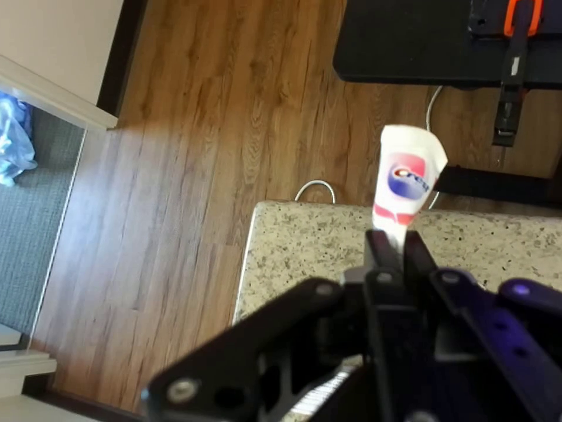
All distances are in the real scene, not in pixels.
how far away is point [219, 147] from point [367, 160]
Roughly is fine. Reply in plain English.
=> It comes to 0.5 m.
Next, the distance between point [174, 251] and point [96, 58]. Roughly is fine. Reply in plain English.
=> Looks like 0.8 m.
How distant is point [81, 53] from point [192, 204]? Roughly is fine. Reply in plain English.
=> approx 0.7 m
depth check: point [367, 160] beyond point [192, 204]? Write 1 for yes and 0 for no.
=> 0
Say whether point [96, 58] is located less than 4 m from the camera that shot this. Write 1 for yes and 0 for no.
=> 1
